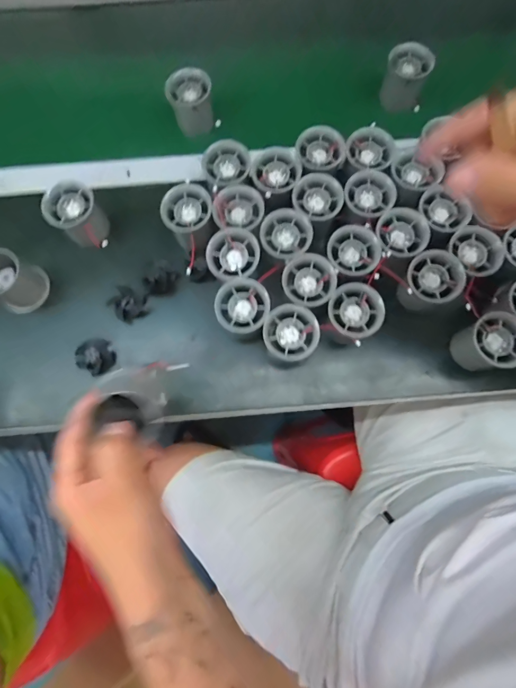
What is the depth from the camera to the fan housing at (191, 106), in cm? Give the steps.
Edges: (188, 67), (188, 137)
Physical size across the line of sight: about 8.9 cm
Apparent size = 137 - 67 = 70 px
Focal length: about 340 px
Distance = focal length * physical size / apparent size = 340 * 8.9 / 70 = 43.2 cm
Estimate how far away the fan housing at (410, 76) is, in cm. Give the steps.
Edges: (420, 43), (387, 111)
Physical size across the line of sight: about 10.2 cm
Apparent size = sqrt((420 - 387)^2 + (111 - 43)^2) = 76 px
Distance = focal length * physical size / apparent size = 340 * 10.2 / 76 = 45.6 cm
